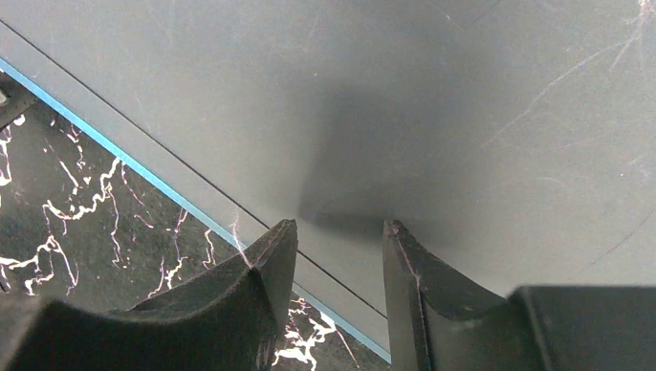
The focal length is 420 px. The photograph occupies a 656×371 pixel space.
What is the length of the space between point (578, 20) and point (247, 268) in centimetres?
10.6

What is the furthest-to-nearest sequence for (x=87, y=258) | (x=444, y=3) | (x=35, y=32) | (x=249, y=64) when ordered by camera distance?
(x=87, y=258) → (x=35, y=32) → (x=249, y=64) → (x=444, y=3)

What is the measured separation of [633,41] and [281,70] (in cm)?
10.2

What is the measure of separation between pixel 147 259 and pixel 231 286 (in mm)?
208

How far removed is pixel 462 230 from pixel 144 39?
130 mm

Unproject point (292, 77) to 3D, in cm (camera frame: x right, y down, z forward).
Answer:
(-1.2, -3.6, 13.8)

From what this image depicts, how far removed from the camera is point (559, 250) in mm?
134

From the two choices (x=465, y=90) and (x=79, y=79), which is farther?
(x=79, y=79)

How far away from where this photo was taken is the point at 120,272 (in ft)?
0.94

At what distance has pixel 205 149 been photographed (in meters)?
0.16

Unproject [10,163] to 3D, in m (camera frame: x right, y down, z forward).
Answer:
(-0.196, -0.013, 0.270)

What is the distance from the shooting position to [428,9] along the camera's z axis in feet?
0.38

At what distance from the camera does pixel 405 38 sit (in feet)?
0.40

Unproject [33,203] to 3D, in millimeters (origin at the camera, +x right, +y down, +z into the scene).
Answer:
(-189, 11, 280)

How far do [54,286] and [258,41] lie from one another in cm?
28.0

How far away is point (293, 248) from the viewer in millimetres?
145

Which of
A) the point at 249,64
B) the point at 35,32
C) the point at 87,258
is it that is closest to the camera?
the point at 249,64

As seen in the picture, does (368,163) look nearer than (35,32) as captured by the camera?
Yes

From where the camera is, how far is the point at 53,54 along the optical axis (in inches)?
6.49

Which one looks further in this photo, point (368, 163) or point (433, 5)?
point (368, 163)

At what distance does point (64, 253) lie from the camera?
0.966 ft

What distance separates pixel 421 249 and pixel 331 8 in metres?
0.08

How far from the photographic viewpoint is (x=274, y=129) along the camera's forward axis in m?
0.15
